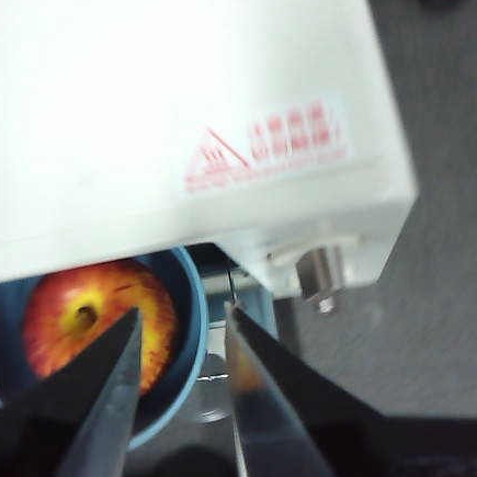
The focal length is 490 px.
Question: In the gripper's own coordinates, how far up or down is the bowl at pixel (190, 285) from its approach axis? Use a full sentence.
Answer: The up/down move of the end effector in its own frame that lines it up with the bowl at pixel (190, 285) is 4 cm down.

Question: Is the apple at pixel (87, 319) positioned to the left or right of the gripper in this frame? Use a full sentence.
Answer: Relative to my fingers, the apple at pixel (87, 319) is on my left.

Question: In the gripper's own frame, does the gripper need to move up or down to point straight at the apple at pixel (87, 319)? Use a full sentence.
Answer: In the end effector's frame, the vertical direction toward the apple at pixel (87, 319) is down.

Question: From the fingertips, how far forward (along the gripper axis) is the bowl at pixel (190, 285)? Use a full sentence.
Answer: The approach depth from the fingertips to the bowl at pixel (190, 285) is about 10 cm.

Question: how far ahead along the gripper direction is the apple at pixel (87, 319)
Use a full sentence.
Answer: Ignoring sideways offset, the apple at pixel (87, 319) is ahead of the fingertips along the gripper's axis by 8 cm.

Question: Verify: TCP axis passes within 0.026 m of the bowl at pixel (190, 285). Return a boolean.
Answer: false

